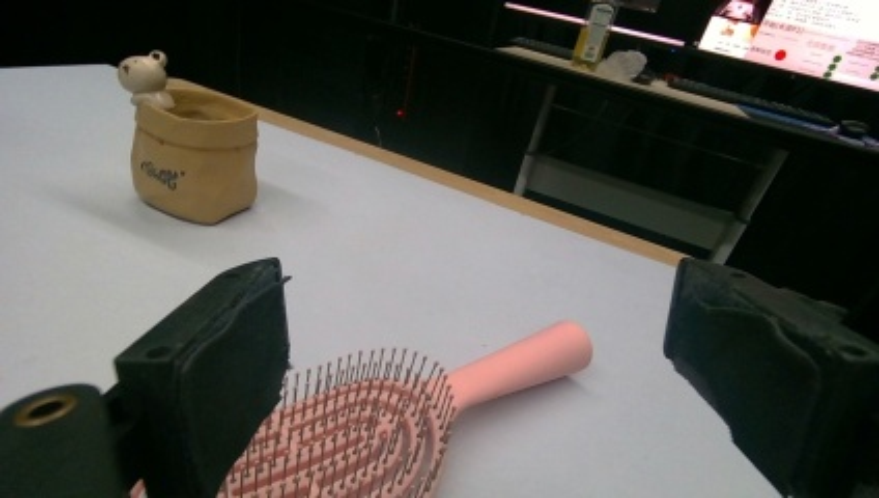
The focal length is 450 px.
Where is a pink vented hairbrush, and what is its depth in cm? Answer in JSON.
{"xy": [353, 438], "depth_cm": 18.0}
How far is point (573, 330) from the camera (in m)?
0.249
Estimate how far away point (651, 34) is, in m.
1.409
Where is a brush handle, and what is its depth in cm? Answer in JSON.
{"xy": [550, 355], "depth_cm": 23.5}
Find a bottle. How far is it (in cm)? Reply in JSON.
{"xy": [593, 36], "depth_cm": 118.1}
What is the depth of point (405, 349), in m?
0.255
